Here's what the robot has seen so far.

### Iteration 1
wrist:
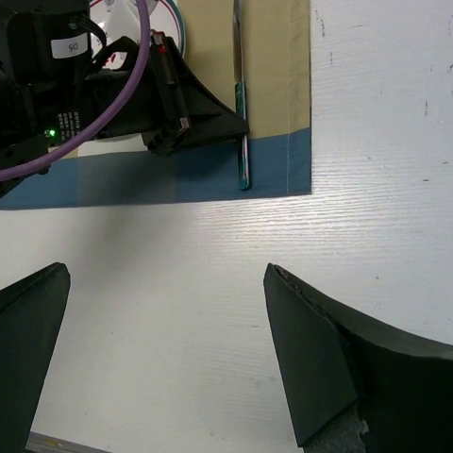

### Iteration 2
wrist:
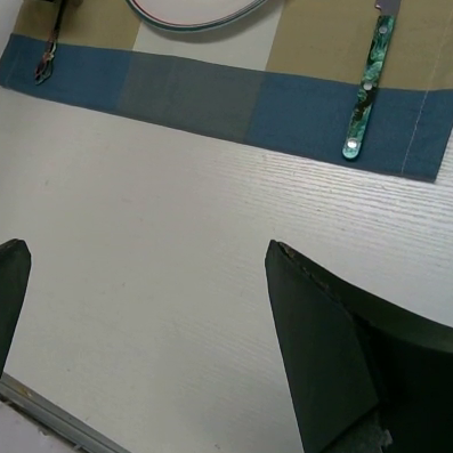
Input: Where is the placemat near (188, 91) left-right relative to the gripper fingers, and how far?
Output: 0.026 metres to the right
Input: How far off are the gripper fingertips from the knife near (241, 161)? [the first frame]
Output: 0.272 metres
